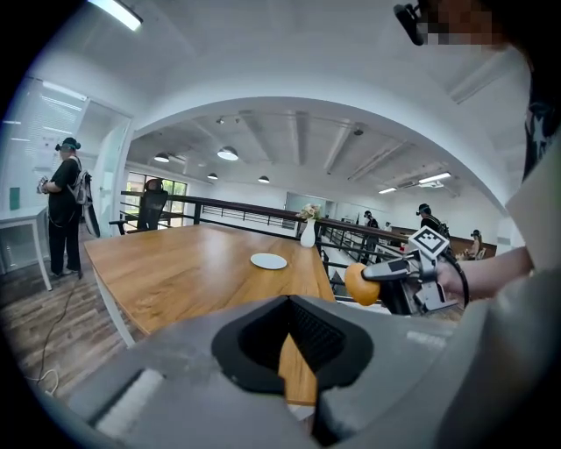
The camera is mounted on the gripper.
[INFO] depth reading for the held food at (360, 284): 0.2 m
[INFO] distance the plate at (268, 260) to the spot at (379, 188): 6.4 m
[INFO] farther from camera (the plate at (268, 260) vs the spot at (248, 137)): the spot at (248, 137)
